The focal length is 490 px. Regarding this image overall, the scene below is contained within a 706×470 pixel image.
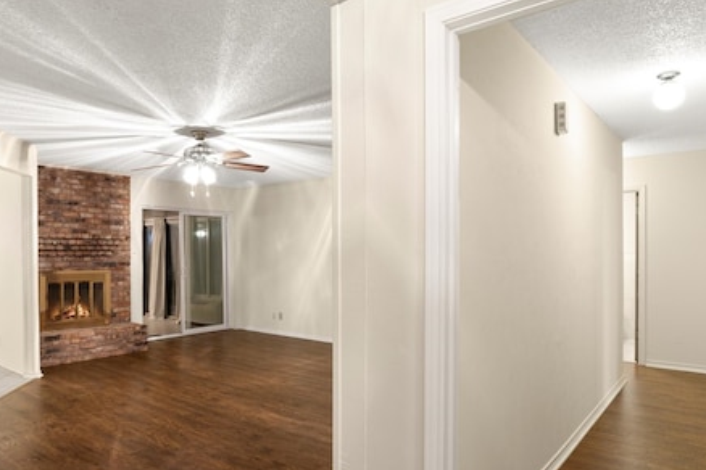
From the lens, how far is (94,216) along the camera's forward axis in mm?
6395

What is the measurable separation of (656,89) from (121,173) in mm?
6097

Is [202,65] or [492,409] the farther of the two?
[202,65]

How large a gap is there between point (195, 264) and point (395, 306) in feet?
24.3

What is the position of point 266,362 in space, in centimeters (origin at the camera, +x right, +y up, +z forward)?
(-107, -157, 584)

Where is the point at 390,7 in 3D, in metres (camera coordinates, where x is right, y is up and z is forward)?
(0.11, 0.68, 1.54)

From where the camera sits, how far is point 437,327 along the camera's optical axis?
1575 millimetres

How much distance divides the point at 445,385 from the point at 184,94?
112 inches

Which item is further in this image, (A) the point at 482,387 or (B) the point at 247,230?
(B) the point at 247,230

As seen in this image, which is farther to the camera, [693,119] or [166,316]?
[166,316]

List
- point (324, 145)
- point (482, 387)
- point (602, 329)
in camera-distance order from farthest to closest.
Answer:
1. point (324, 145)
2. point (602, 329)
3. point (482, 387)

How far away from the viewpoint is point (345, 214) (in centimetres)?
142

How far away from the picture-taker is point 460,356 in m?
2.02

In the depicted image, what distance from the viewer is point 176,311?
7.99 meters

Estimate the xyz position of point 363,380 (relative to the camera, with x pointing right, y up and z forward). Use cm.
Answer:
(3, -42, 140)

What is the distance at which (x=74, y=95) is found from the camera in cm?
337

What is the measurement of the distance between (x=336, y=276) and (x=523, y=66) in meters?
1.92

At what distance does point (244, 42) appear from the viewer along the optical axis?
2.75 meters

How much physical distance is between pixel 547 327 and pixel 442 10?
2.06m

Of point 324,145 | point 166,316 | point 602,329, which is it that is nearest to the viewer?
point 602,329

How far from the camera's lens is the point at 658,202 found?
20.0ft

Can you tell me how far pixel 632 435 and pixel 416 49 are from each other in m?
3.49

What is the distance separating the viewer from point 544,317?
2.96 metres
